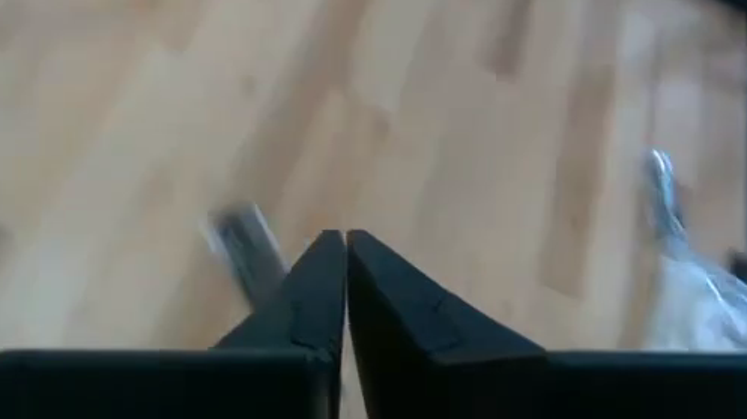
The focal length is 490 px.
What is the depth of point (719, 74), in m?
0.456
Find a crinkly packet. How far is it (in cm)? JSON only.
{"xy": [710, 301], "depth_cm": 33.5}
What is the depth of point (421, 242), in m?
0.328
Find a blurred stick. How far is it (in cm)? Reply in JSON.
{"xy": [245, 242], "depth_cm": 30.1}
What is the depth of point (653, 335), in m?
0.340
